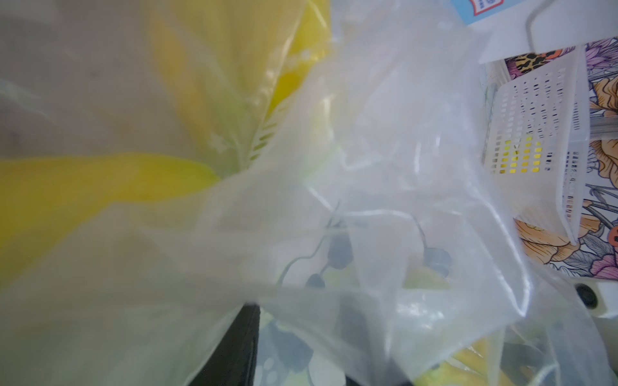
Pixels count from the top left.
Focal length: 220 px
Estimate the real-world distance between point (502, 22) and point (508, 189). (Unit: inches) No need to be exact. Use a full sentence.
In the real scene, point (502, 22) and point (508, 189) are separated by 12 inches, point to point.

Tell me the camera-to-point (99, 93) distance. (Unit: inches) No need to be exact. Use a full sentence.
In this image, the depth of point (99, 93) is roughly 4 inches.

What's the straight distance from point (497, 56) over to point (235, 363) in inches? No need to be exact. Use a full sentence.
Point (235, 363) lies at a distance from point (497, 56) of about 10 inches.

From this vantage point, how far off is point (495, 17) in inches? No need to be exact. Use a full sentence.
The z-distance from the camera to point (495, 17) is 6 inches.

